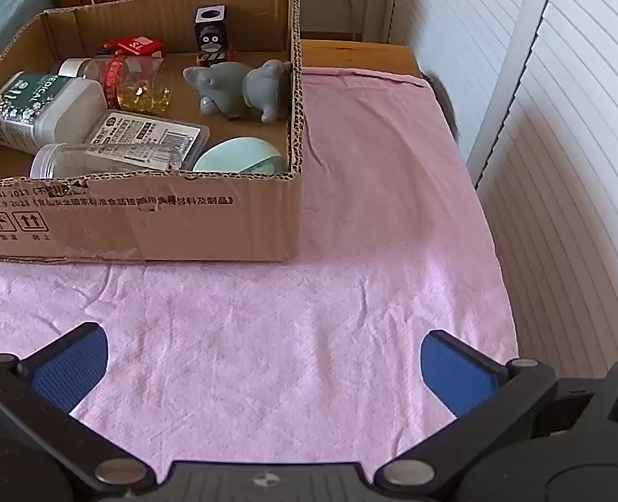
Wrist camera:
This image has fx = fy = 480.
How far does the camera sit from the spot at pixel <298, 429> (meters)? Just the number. 0.247
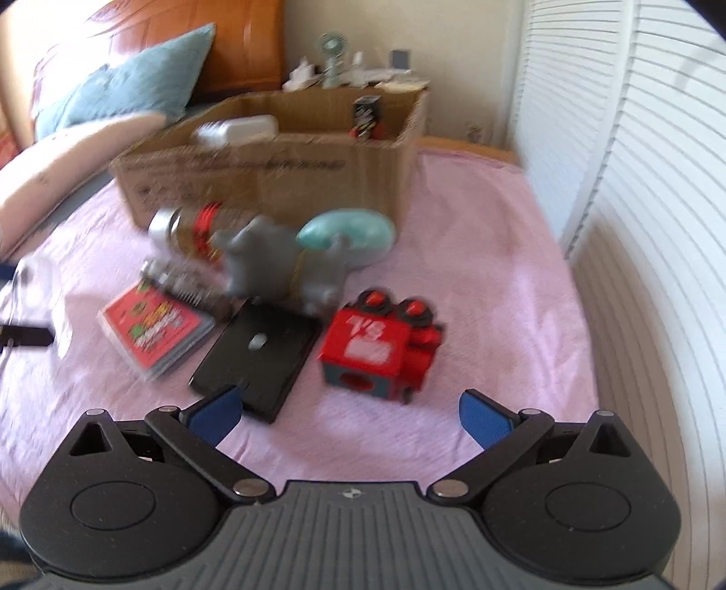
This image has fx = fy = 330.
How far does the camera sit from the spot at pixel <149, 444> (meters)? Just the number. 0.076
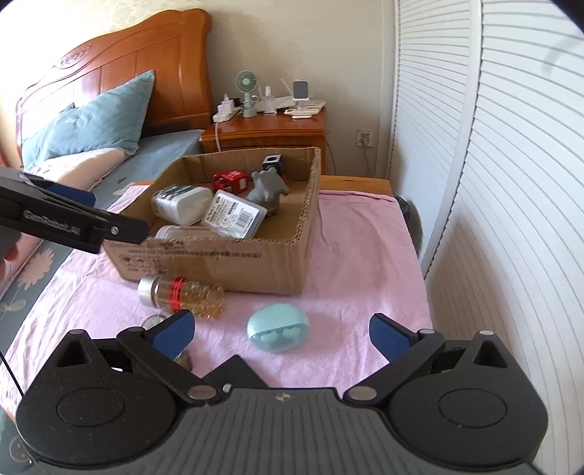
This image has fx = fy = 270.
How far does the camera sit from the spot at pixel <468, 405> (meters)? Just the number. 0.044
